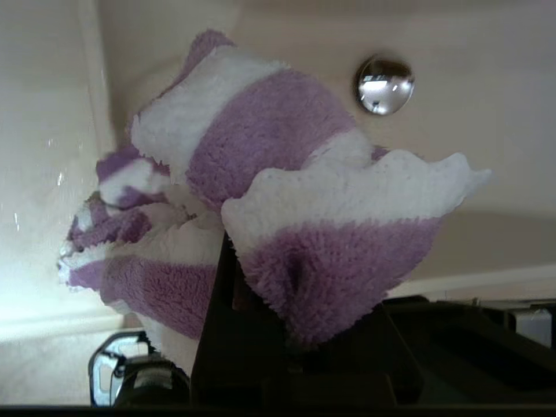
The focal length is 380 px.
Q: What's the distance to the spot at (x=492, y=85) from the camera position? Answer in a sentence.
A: I'd say 18.9 inches.
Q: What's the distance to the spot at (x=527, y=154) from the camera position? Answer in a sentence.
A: I'd say 19.7 inches.
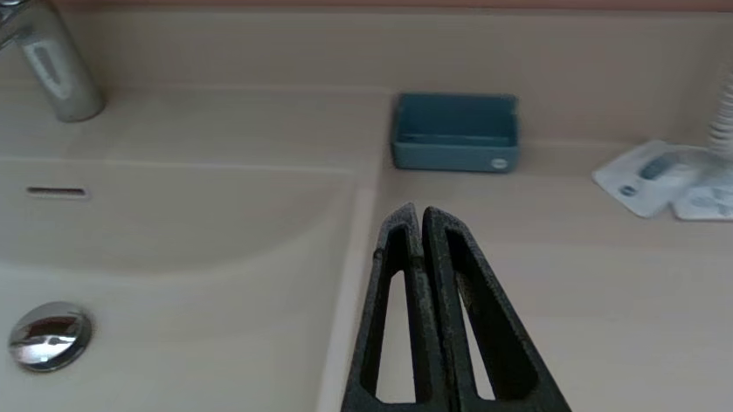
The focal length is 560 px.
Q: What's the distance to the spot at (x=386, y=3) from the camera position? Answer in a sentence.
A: I'd say 19.5 inches.
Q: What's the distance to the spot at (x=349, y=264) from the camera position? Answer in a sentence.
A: I'd say 16.0 inches.
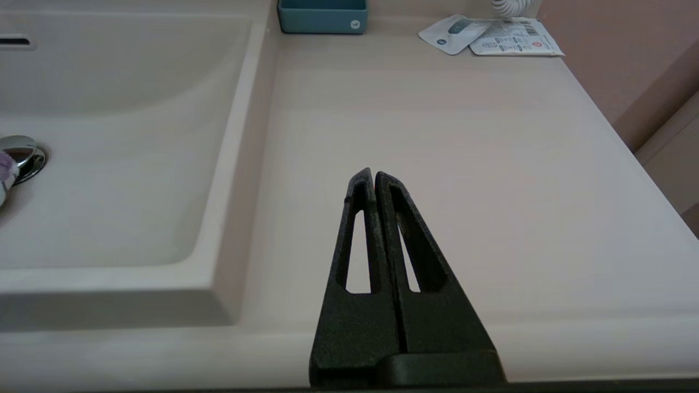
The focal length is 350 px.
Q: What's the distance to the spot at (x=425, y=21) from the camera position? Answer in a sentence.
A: I'd say 19.5 inches.
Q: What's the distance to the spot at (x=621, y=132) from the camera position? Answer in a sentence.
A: I'd say 28.4 inches.
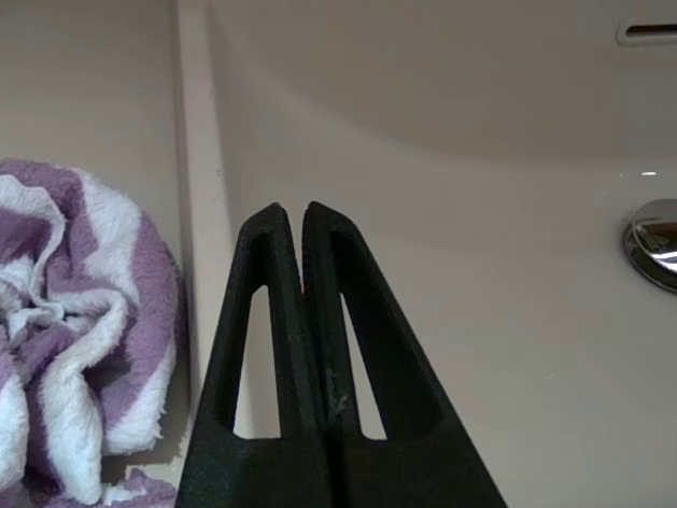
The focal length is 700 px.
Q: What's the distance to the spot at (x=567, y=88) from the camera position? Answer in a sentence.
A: I'd say 19.3 inches.
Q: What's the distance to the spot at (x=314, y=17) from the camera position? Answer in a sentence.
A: I'd say 17.2 inches.
